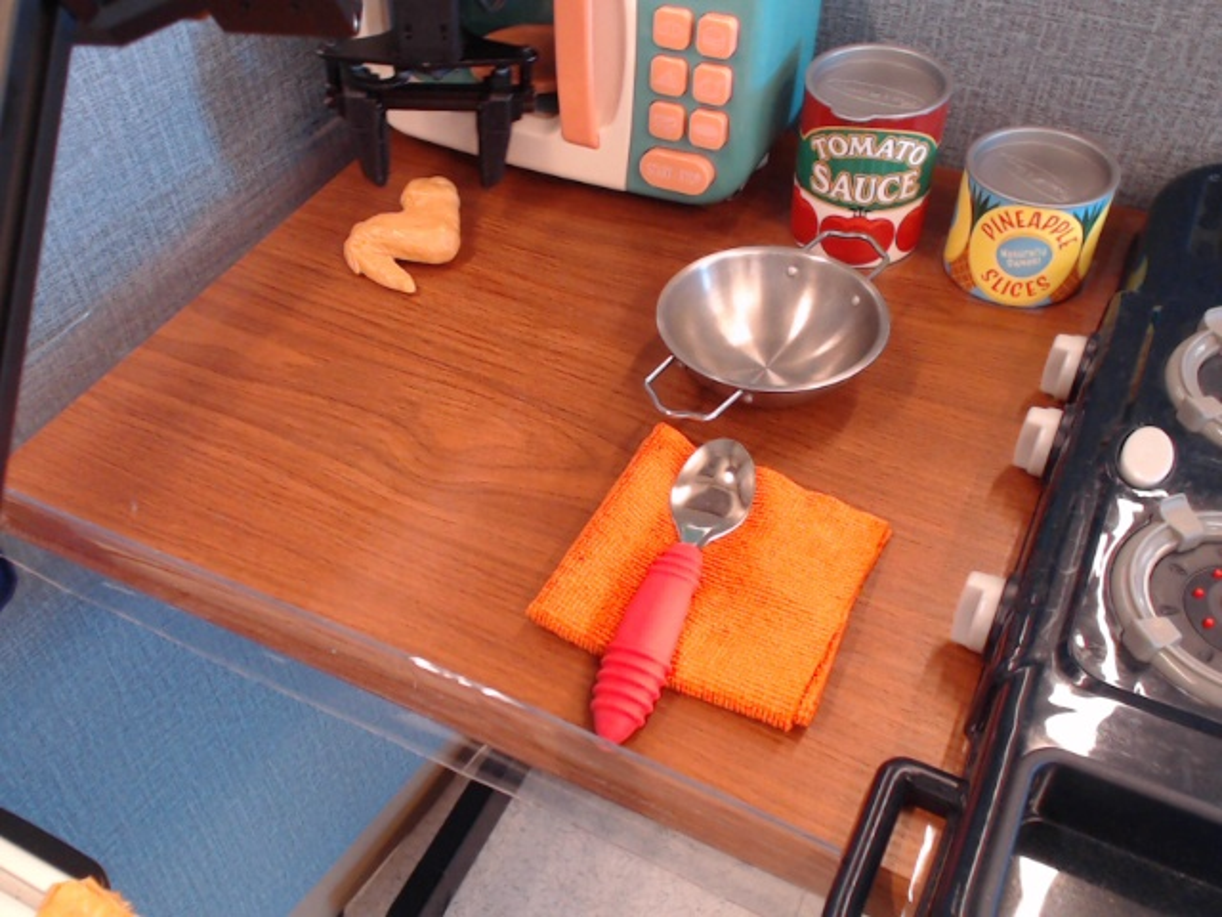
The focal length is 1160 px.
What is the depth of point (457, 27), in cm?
56.4
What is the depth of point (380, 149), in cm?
58.0
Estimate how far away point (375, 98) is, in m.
0.566
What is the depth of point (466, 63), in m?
0.553
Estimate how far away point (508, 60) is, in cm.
55.6
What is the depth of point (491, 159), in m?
0.585
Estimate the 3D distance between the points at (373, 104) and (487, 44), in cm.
6.3
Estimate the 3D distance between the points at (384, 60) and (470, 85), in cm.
4.4
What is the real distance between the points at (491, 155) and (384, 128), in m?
0.059
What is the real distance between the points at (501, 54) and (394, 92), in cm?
5.6
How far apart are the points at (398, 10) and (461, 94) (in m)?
0.051
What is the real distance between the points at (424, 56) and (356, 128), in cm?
5.1
